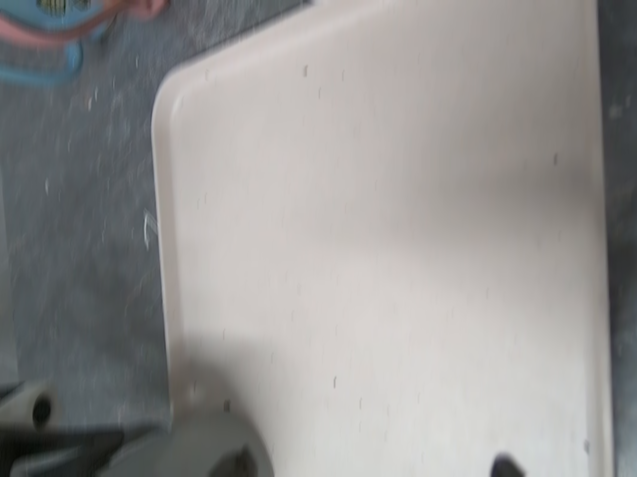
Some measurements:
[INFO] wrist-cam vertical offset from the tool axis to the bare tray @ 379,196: Up by 19 mm
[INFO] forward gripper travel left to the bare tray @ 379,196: 120 mm
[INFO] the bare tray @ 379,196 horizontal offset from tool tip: Right by 8 mm
